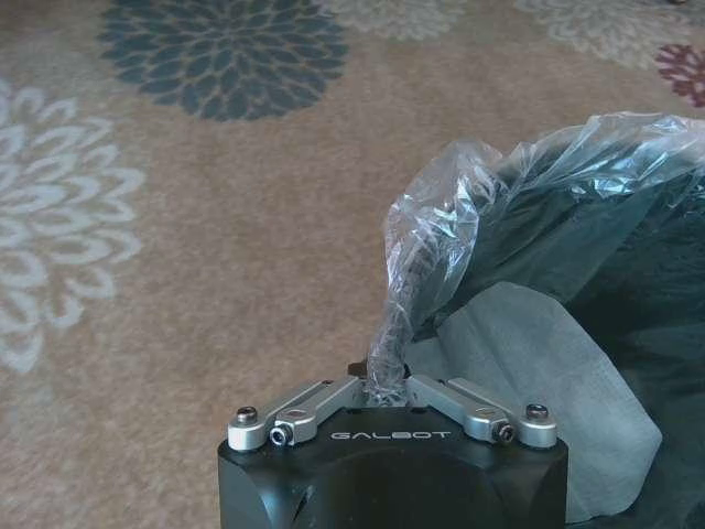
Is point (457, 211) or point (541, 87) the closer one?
point (457, 211)

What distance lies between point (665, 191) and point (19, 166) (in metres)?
0.63

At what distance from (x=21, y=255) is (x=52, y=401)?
17.0 cm

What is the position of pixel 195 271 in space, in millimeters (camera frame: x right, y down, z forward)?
(-182, 1, 496)

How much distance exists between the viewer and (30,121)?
1.787 feet

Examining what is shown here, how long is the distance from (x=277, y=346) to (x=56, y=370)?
0.21m

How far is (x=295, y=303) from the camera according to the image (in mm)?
500

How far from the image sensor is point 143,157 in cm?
55.2

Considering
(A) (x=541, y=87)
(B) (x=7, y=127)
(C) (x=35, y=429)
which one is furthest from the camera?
(A) (x=541, y=87)

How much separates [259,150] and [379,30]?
1.161 ft

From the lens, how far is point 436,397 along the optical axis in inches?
6.14

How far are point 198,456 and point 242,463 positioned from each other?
335 mm

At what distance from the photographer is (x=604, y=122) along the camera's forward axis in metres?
0.18

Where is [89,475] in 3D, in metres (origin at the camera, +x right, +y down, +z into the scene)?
(-0.240, 0.185, 0.389)

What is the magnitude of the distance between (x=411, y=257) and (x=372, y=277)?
35.7 cm

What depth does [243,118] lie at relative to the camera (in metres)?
0.61

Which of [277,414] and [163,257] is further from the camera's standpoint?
[163,257]

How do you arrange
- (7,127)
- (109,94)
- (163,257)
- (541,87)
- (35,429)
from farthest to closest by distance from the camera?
(541,87) > (109,94) > (7,127) > (163,257) > (35,429)

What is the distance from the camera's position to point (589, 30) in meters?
0.88

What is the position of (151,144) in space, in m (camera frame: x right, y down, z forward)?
(-0.265, -0.165, 0.562)

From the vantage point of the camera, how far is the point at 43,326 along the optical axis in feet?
1.44

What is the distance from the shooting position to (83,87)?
0.58 metres
